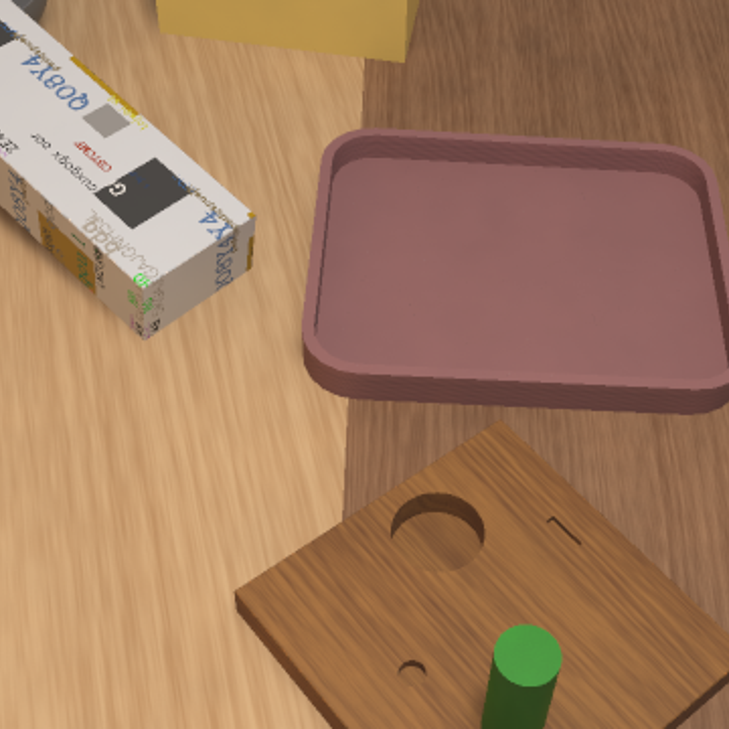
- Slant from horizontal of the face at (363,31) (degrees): 90°
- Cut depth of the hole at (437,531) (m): 0.015 metres
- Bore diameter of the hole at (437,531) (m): 0.038 metres
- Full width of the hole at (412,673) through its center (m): 0.011 metres
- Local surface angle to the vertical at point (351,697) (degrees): 90°
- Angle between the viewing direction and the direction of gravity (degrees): 40°
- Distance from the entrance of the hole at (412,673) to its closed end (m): 0.005 metres
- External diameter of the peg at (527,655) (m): 0.023 metres
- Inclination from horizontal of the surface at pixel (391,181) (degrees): 0°
